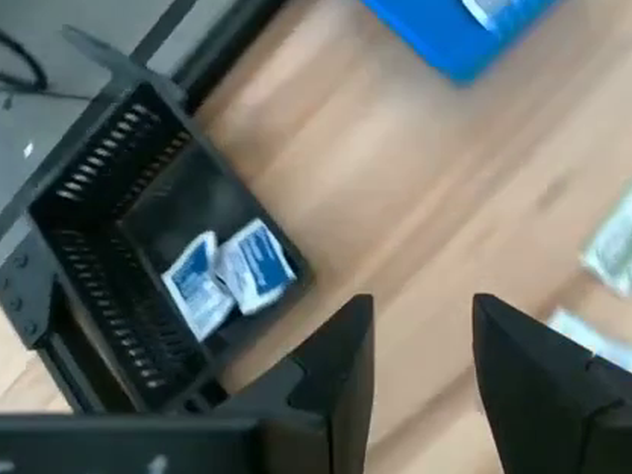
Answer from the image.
Distance (the point at (182, 50), the point at (344, 193)) (mm) = 140
Distance (the point at (591, 132), the point at (458, 323)) (mm) = 117
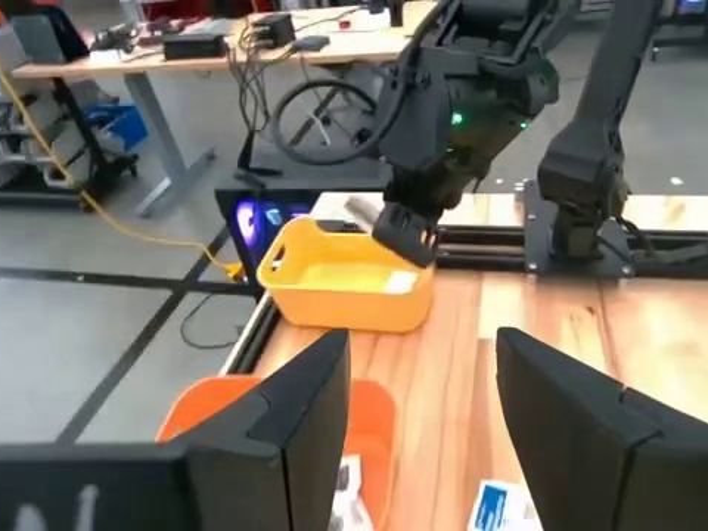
Distance (the point at (419, 58), the point at (447, 89)) (mm) = 26
Distance (the point at (120, 226), the point at (92, 123)) (mm) = 825
